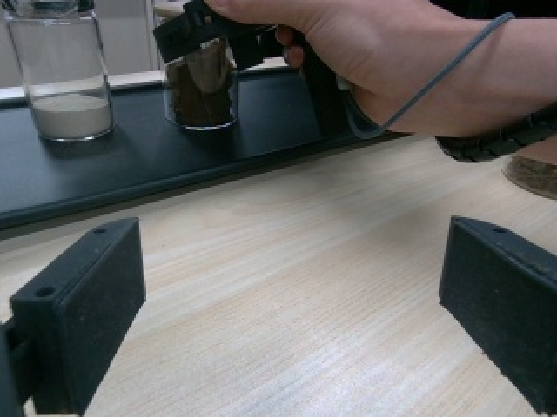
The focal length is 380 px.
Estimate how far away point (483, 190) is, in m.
0.268
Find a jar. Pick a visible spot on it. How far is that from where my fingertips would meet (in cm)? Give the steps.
Where the fingertips would meet: at (292, 233), depth: about 11.4 cm
Jar: at (53, 25), depth: about 23.4 cm
Ahead = object depth - fingertip depth = 23.4 - 11.4 = 12.0 cm
Right of the fingertips: about -13.9 cm
Down from the fingertips: about -12.3 cm
Straight-line distance = sqrt(ahead^2 + right^2 + down^2) = sqrt(12.0^2 + (-13.9)^2 + (-12.3)^2) = 22.1 cm
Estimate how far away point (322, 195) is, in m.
0.252
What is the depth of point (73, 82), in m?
0.257
